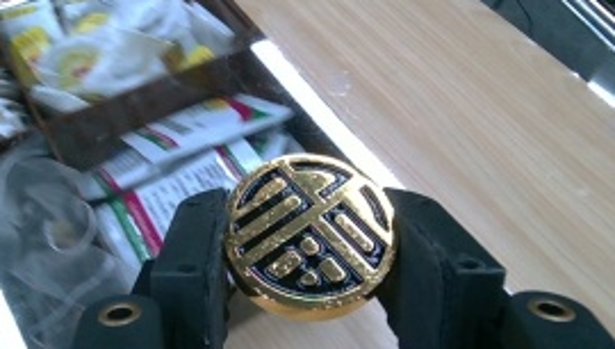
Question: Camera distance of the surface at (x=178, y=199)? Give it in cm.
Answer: about 22.6 cm

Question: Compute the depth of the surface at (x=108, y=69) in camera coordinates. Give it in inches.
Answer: about 10.8 in

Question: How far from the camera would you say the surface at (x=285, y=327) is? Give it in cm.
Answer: about 25.1 cm

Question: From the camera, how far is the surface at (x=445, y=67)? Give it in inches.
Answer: about 15.0 in

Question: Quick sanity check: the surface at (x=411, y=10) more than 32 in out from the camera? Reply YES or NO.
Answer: NO

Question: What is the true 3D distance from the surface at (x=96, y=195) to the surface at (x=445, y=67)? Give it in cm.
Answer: about 27.0 cm

